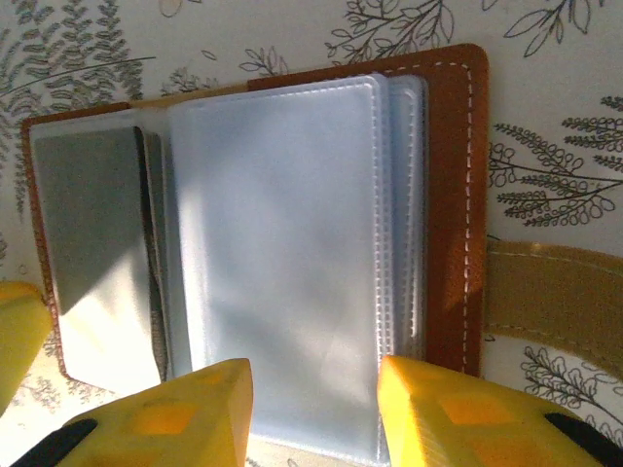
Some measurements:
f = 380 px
**From where this photo was taken, how far away is the open orange-brown leather card holder seen at (454,194)? Tell me briefly.**
I'd say 0.085 m.

**How far off is the point at (61,301) from whoever took this picture? Tell me briefly.**
Close to 0.144 m.

**Work out how far the point at (545,381) is from the camera's viewpoint. Tell me briefly.**
0.084 m or so.

**what is distance of the point at (152,22) to the camera
Tell me briefly.**
That's 0.116 m.

**Report the point-to-point distance between the point at (561,243) and the open orange-brown leather card holder seen at (454,194). Tell me briefly.**
0.024 m or so.

**What's the camera depth reading for the point at (433,230)? Tell me briefly.**
Estimated at 0.088 m.

**I'd like the distance from the camera to the point at (561,243). Tell me briefly.**
About 0.079 m from the camera.

